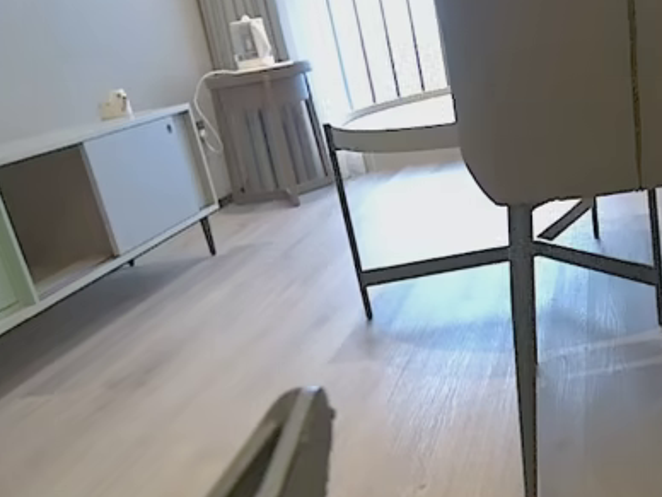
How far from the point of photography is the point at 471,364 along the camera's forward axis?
1578mm

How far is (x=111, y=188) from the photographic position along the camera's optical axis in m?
2.451

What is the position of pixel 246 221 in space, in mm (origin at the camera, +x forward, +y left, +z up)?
(3493, 322, 108)

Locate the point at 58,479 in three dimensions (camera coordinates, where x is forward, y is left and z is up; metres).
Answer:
(1.569, 0.465, -0.404)

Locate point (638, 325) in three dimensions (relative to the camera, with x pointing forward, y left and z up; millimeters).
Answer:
(1543, -591, -148)

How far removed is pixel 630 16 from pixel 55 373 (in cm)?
172.9

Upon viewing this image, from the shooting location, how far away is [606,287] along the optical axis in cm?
179.2

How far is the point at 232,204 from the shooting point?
3.908m

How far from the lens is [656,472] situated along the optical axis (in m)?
1.068

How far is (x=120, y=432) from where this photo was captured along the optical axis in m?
1.703

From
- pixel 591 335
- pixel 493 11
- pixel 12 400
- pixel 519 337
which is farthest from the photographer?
pixel 12 400

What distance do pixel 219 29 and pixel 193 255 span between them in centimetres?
133.2

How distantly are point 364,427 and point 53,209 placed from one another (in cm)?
131.7

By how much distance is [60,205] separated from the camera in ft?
7.932

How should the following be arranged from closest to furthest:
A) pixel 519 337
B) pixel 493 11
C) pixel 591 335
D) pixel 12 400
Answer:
pixel 493 11 → pixel 519 337 → pixel 591 335 → pixel 12 400

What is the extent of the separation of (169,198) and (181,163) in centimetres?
16.5

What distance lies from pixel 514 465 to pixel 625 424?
0.186 m

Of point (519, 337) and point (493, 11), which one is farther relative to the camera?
point (519, 337)

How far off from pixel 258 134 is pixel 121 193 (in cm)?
132.2

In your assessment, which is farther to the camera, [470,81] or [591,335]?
[591,335]

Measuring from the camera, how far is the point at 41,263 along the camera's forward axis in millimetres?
2443

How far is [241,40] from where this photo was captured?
3712 millimetres
